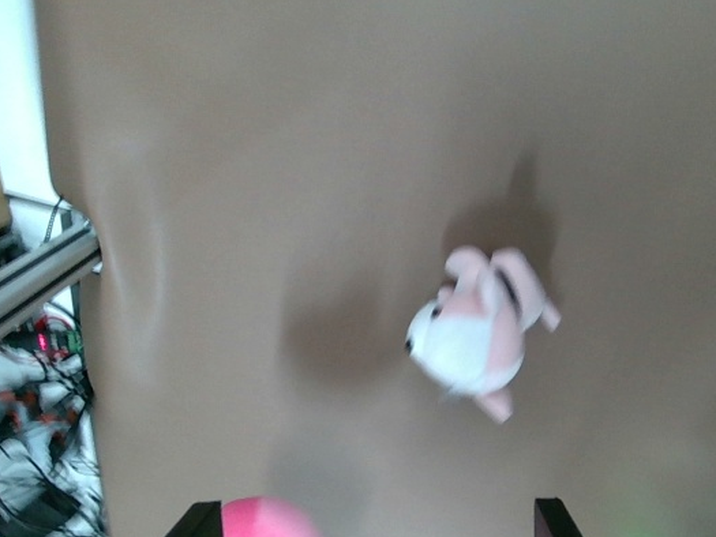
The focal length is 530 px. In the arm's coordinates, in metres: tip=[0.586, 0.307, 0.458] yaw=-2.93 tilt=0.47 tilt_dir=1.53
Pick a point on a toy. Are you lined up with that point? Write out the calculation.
Toy: pixel (463, 341)
Where the gripper would land: (452, 137)
Gap right in the picture ~ 0.023 m
Gap up in the picture ~ -0.150 m
Picture right, in the arm's axes = (cos(yaw), sin(yaw)) = (cos(-2.93), sin(-2.93)) = (-0.978, -0.210)
Picture up, in the arm's axes = (-sin(yaw), cos(yaw)) = (0.210, -0.978)
Move = gap right * picture right + gap up * picture up = 0.023 * (-0.978, -0.210) + (-0.150) * (0.210, -0.978) = (-0.054, 0.142) m
Target = tip + move = (0.586, 0.307) + (-0.054, 0.142) = (0.532, 0.449) m
Length of the move = sqrt((-0.054)**2 + 0.142**2) = 0.152 m
Lined up (within 0.02 m)? 0.152 >= 0.02, so no
